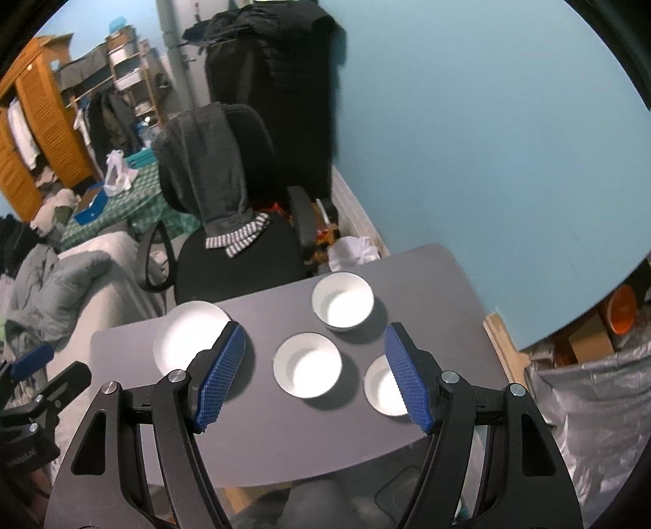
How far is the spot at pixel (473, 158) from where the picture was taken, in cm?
In camera coordinates, the spot at pixel (473, 158) has a depth of 36.7 cm.

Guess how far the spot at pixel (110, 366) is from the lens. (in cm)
The spot at pixel (110, 366) lies at roughly 39.5 cm from the camera.

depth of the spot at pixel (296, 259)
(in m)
The distance between the lens and the spot at pixel (296, 259) is 0.799 m.

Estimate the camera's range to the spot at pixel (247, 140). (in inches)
The z-distance from the camera to the spot at pixel (247, 140) is 27.9 in.

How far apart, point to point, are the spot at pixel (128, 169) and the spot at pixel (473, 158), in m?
distance from the spot at pixel (128, 169) to the spot at pixel (473, 158) is roughly 1.908 m

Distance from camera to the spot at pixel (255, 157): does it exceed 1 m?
No

